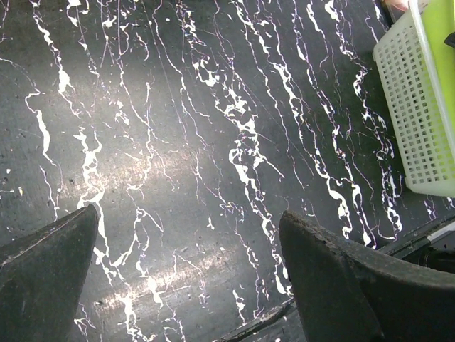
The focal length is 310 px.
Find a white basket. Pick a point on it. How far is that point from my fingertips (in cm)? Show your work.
Where the fingertips would meet: pixel (186, 213), depth ≈ 14.9 cm
White basket: pixel (434, 167), depth ≈ 48.5 cm
Ahead = object depth − fingertip depth = 48.5 − 14.9 = 33.6 cm
Right of the fingertips ≈ 39.1 cm
Down from the fingertips ≈ -3.0 cm
Straight-line distance = √(ahead² + right² + down²) = √(33.6² + 39.1² + (-3.0)²) = 51.6 cm
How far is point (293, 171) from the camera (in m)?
0.450
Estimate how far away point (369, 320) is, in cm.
7.7
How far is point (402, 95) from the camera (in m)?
0.515
